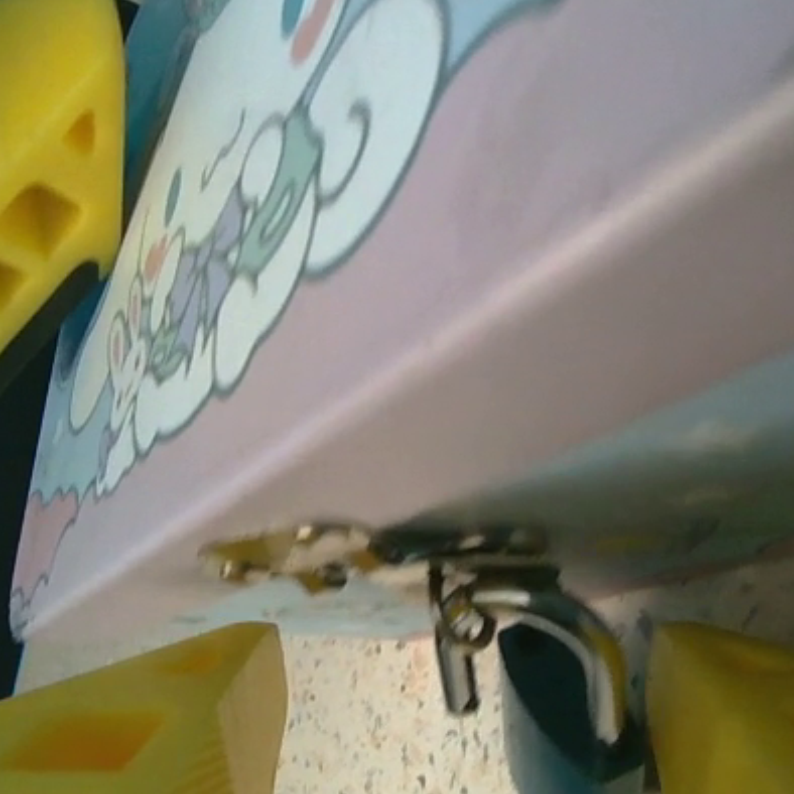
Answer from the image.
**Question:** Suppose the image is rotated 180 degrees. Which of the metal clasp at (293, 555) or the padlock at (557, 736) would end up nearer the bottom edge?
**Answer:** the metal clasp

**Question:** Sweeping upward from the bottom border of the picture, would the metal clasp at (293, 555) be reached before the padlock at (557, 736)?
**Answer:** no

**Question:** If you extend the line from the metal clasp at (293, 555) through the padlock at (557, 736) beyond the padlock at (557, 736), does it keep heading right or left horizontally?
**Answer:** right

